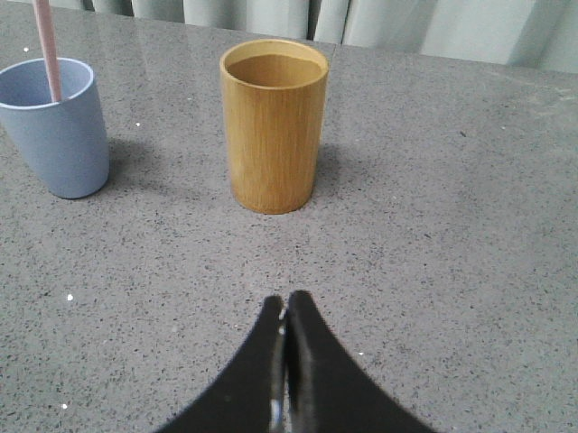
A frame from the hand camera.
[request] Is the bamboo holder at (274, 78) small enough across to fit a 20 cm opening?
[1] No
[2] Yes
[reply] [2] Yes
